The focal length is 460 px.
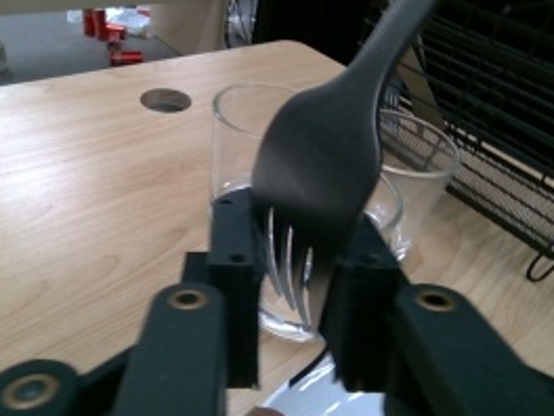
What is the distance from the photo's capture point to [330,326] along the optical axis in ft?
0.291

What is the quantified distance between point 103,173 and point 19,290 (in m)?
0.116

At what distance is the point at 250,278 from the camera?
0.263 ft

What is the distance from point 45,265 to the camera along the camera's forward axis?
257mm

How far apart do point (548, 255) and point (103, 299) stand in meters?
0.279

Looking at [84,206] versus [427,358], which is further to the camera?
[84,206]

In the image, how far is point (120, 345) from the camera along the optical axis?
22.8cm

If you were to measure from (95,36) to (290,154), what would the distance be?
238.9 cm

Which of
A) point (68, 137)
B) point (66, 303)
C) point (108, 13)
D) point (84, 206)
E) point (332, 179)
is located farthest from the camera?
point (108, 13)

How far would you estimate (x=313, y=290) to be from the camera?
0.092m

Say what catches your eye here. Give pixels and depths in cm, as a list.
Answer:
- fork (324, 150): 8.8 cm

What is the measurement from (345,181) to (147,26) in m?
2.492

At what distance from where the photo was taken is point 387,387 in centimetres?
8.2

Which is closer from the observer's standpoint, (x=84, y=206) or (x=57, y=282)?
(x=57, y=282)

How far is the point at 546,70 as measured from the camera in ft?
0.888

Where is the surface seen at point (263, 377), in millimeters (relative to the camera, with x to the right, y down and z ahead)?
(-7, 86, 232)

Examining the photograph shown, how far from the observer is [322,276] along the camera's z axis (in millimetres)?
90

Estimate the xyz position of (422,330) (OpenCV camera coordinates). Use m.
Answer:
(0.021, 0.017, 0.067)
